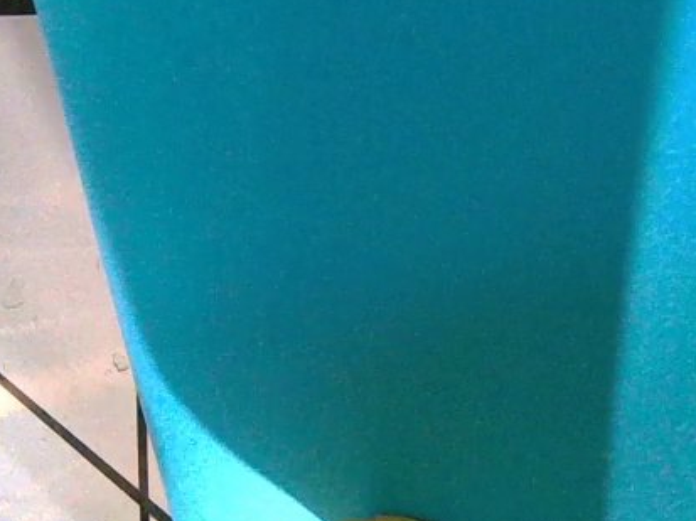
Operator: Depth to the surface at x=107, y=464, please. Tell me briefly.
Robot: That's 152 mm.
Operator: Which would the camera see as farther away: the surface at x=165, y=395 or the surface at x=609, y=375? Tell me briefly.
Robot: The surface at x=165, y=395 is further.
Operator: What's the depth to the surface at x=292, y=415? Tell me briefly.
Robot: Maybe 95 mm.
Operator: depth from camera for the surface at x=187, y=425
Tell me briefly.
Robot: Looks like 115 mm.
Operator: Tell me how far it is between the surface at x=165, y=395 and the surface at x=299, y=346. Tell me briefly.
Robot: I get 39 mm.
